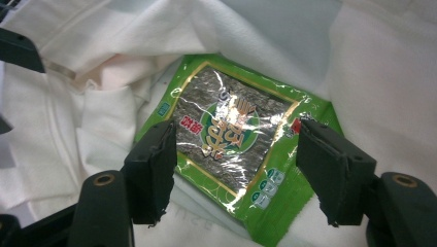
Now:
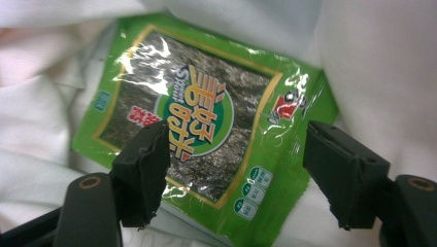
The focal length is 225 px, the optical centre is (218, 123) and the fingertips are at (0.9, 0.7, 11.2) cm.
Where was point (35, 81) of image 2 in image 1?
[124, 89]
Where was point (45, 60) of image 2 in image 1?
[133, 76]
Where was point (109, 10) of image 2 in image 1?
[181, 49]
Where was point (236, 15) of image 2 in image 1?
[268, 58]
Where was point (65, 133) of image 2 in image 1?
[133, 128]
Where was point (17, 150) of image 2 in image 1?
[100, 135]
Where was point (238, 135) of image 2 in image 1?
[260, 144]
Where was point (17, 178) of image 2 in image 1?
[99, 152]
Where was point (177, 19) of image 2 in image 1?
[226, 58]
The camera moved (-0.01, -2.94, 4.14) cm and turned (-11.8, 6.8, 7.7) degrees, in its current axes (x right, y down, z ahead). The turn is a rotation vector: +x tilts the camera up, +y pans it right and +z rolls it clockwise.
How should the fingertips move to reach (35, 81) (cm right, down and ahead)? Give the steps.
In image 1: (124, 89)
Lens distortion: small
Without the rotation = (124, 89) rotated by (11.8, -6.8, -7.7) degrees = (77, 52)
Disparity in x = 77 - 35 = 42 px
Pixels from centre = 77 - 218 = -141 px
Depth = (focal length * move right - pixels from centre * move ahead) / disparity = (225 * (-0.01) - (-141) * 4.14) / 42 = (-2.25 - (-583.74)) / 42 = 581.49 / 42 = 13.8 cm
Right of the camera = (x - centre x) * depth / focal length = (35 - 218) * 13.8 / 225 = -11.2 cm
Down from the camera = (y - centre y) * depth / focal length = (81 - 123) * 13.8 / 225 = -2.6 cm
Offset = (right, down, depth) - fingertips = (-11.2, -2.6, 13.8) - (0.9, 0.7, 11.2) = (-12.1, -3.3, 2.6) cm
Between the fingers? no
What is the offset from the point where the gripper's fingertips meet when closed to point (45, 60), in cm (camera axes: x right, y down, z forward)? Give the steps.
In image 1: (133, 76)
Lens distortion: small
Without the rotation = (133, 76) rotated by (11.8, -6.8, -7.7) degrees = (84, 36)
Disparity in x = 84 - 45 = 39 px
Pixels from centre = 84 - 218 = -134 px
Depth = (focal length * move right - pixels from centre * move ahead) / disparity = (225 * (-0.01) - (-134) * 4.14) / 39 = (-2.25 - (-554.76)) / 39 = 552.51 / 39 = 14.2 cm
Right of the camera = (x - centre x) * depth / focal length = (45 - 218) * 14.2 / 225 = -10.9 cm
Down from the camera = (y - centre y) * depth / focal length = (60 - 123) * 14.2 / 225 = -4.0 cm
Offset = (right, down, depth) - fingertips = (-10.9, -4.0, 14.2) - (0.9, 0.7, 11.2) = (-11.8, -4.7, 3.0) cm
Between the fingers? no
